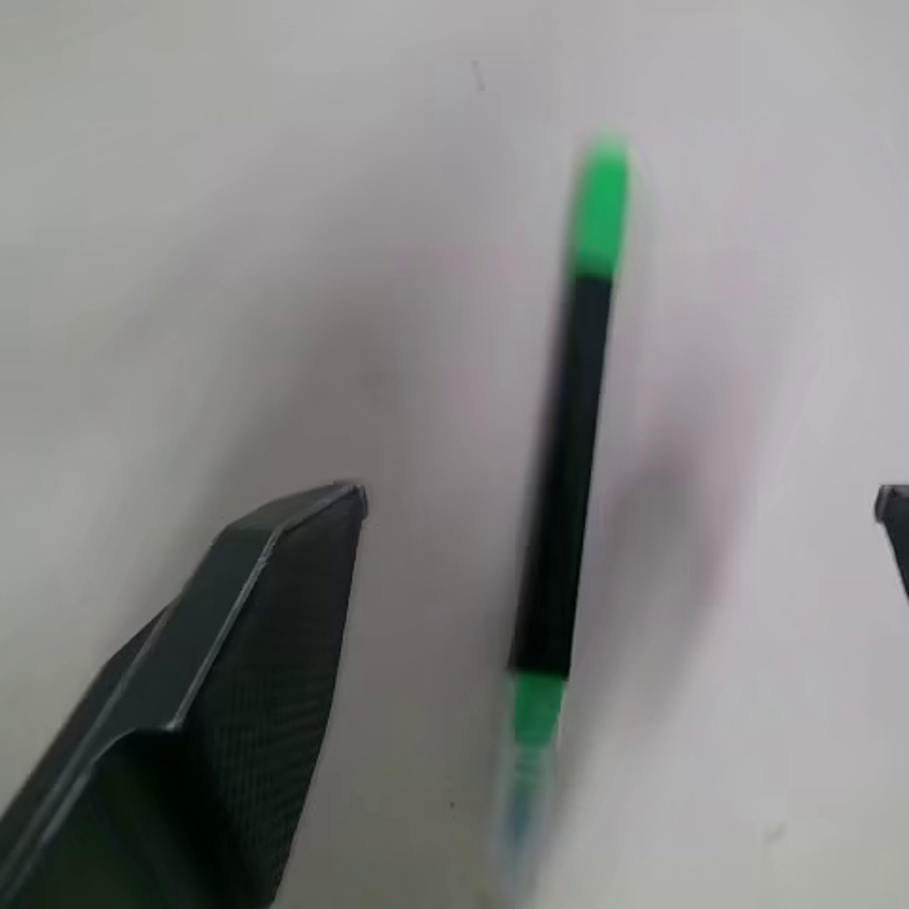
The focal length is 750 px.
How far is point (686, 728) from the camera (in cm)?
15.5
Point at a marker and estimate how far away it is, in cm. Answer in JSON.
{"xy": [542, 644], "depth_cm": 15.2}
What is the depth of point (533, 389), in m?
0.168
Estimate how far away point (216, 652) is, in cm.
6.1
